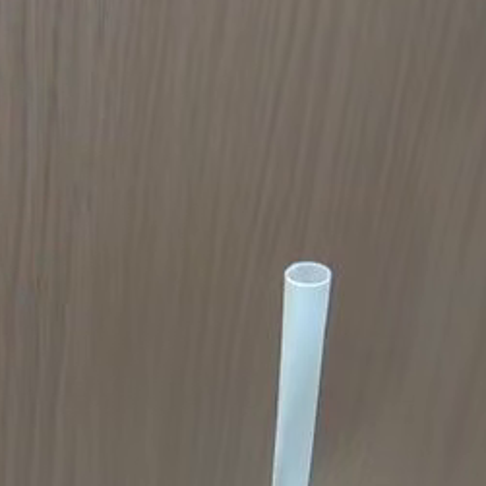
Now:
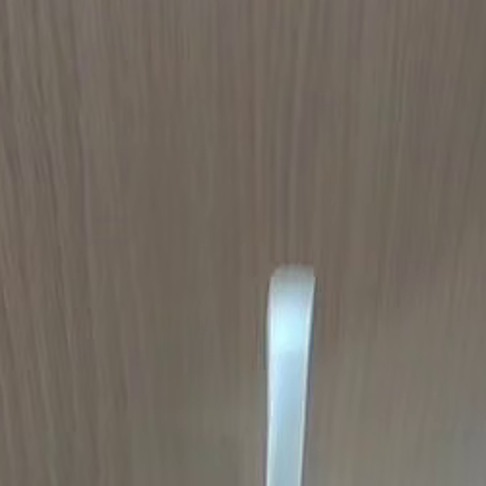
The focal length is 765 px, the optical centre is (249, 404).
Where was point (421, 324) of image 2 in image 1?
[334, 476]
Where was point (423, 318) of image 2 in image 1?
[336, 471]
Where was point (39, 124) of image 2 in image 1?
[32, 312]
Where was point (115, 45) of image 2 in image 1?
[99, 257]
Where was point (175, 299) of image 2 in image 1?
[123, 446]
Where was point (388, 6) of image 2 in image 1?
[322, 232]
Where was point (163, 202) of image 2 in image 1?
[123, 371]
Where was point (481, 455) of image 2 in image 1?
out of view
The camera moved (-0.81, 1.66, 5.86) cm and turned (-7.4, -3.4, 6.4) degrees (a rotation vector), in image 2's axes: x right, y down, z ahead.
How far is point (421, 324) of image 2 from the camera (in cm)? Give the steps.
In image 1: (334, 476)
Lens distortion: small
Corrected for the turn = (334, 476) rotated by (7.4, 3.4, -6.4) degrees = (382, 365)
Shift in y = 365 - 324 = 41 px
Pixels from centre = 365 - 404 = -39 px
Depth = (focal length * move down - pixels from centre * move ahead) / shift = (765 * 1.66 - (-39) * 5.86) / 41 = (1269.9 - (-228.54)) / 41 = 1498.44 / 41 = 36.5 cm
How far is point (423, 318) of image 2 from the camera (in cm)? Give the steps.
In image 1: (336, 471)
Lens distortion: small
Corrected for the turn = (336, 471) rotated by (7.4, 3.4, -6.4) degrees = (384, 360)
Shift in y = 360 - 318 = 42 px
Pixels from centre = 360 - 404 = -44 px
Depth = (focal length * move down - pixels from centre * move ahead) / shift = (765 * 1.66 - (-44) * 5.86) / 42 = (1269.9 - (-257.84)) / 42 = 1527.74 / 42 = 36.4 cm
